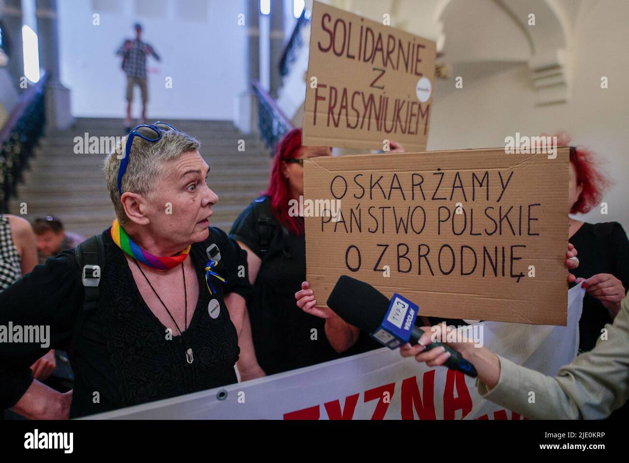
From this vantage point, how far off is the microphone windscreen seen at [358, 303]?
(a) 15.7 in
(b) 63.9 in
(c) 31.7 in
c
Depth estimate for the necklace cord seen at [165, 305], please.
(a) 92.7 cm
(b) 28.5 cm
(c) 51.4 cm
a
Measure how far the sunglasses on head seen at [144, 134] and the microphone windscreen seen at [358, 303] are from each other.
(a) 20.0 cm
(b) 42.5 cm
b
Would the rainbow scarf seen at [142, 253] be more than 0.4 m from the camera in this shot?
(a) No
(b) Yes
b
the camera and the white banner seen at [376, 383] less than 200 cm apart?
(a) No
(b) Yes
b
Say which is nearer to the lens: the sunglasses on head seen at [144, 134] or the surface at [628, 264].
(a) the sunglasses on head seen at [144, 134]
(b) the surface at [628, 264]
a
